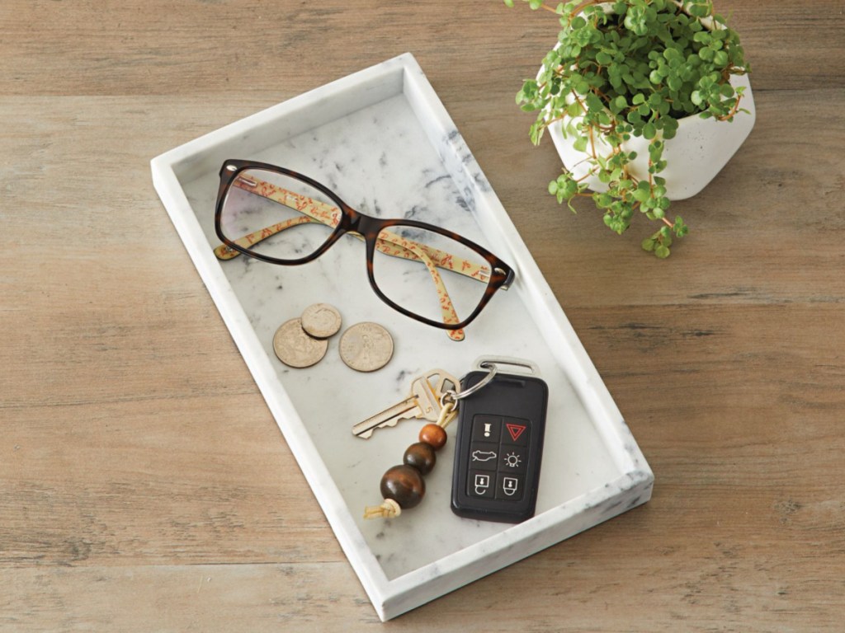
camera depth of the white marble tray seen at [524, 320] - 744 millimeters
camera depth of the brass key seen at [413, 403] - 726 millimeters
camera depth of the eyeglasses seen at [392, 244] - 753 millimeters
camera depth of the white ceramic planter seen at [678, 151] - 724 millimeters
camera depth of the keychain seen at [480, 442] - 711 millimeters
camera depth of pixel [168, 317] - 748 millimeters
